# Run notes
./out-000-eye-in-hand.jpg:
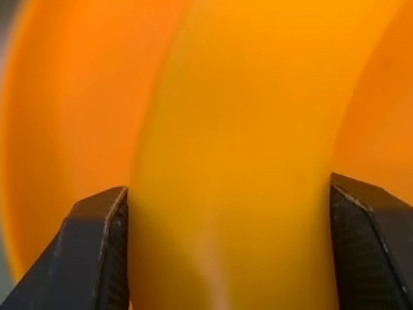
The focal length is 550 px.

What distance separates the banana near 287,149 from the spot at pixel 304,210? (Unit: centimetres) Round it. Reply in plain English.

Estimated: 1 cm.

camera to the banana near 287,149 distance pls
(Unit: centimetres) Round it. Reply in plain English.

9 cm from the camera.

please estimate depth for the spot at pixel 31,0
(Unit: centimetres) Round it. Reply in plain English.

That's 13 cm.

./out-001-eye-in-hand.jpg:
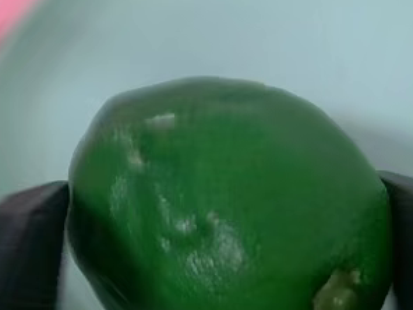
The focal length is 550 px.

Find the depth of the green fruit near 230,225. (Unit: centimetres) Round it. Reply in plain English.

Close to 8 cm.

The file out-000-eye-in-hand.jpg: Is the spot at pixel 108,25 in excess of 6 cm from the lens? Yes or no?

yes

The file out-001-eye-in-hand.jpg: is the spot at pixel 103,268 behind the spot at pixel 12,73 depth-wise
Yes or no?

no

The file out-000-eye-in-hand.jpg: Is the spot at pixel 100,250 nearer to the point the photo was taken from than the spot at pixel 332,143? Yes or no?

yes

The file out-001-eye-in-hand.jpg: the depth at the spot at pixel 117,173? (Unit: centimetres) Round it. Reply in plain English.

9 cm from the camera.

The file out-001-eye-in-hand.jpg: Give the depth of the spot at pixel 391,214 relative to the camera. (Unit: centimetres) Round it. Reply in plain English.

Somewhere near 9 cm.

